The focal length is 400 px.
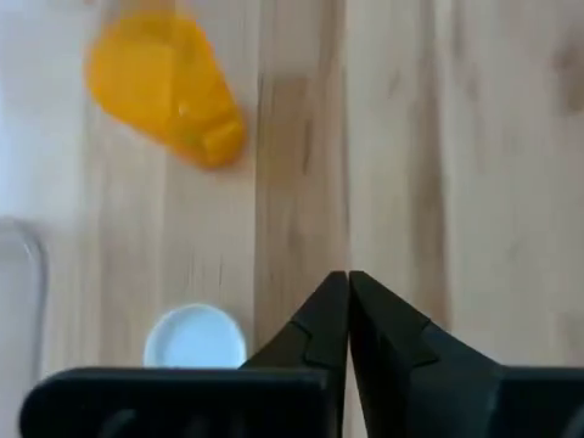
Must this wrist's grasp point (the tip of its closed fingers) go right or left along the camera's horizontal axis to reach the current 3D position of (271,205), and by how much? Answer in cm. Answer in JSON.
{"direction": "left", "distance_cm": 2.7}

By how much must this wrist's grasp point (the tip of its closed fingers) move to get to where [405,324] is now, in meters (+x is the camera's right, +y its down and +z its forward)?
(0.004, 0.000, -0.037)

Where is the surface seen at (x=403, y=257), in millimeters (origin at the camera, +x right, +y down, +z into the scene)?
(55, 19, 189)

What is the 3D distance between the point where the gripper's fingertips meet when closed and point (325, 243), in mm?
86

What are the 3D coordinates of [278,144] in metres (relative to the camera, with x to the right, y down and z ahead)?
(-0.007, -0.038, 0.201)

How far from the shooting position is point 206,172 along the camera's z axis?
0.670 ft

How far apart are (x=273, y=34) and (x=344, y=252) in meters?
0.120

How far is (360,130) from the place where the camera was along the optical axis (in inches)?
7.78

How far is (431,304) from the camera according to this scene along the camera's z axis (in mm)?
185

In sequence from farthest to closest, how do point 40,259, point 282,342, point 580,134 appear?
point 40,259
point 580,134
point 282,342

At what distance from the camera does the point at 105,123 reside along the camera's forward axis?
8.35 inches

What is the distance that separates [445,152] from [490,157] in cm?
2.2

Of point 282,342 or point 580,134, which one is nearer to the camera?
point 282,342

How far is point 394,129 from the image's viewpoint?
0.643 ft

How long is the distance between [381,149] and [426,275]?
0.066 m

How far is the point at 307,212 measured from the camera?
0.197 meters

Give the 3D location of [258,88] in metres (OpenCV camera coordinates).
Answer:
(-0.017, -0.068, 0.206)

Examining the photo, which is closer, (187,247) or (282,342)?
(282,342)

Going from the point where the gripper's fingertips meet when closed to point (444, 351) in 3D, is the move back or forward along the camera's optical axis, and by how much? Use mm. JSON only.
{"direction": "back", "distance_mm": 47}

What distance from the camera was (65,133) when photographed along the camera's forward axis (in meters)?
0.213

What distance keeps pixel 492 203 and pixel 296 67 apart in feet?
0.396

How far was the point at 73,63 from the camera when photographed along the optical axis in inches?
8.56

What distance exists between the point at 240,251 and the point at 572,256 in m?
0.162

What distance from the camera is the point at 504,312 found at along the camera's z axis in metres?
0.182

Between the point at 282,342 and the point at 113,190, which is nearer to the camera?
the point at 282,342

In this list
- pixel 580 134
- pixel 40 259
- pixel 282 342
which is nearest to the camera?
pixel 282 342

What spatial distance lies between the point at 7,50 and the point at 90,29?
4.6 centimetres
